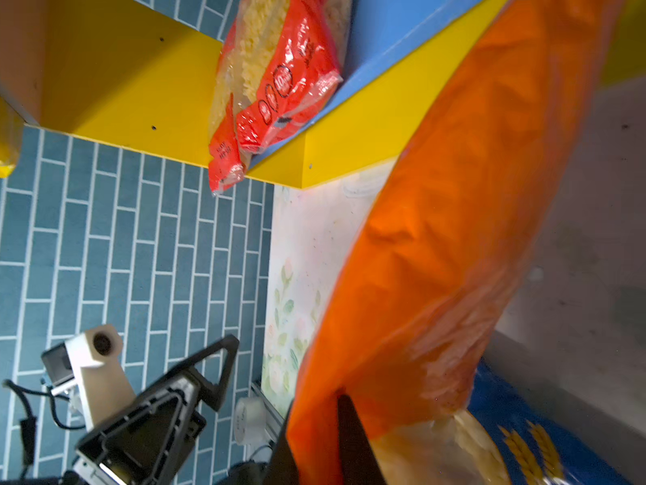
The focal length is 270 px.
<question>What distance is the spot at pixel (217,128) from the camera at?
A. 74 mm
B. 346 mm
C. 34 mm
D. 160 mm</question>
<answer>B</answer>
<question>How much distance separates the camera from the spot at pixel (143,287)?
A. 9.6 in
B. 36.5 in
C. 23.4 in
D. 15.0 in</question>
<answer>C</answer>
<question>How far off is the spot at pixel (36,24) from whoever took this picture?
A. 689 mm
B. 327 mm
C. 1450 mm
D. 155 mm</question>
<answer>B</answer>
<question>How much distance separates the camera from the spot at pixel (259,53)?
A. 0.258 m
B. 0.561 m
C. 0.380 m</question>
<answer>A</answer>
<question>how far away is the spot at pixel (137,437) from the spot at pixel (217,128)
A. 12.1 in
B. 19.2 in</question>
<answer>A</answer>
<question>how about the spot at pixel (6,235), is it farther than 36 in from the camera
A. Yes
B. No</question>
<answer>B</answer>
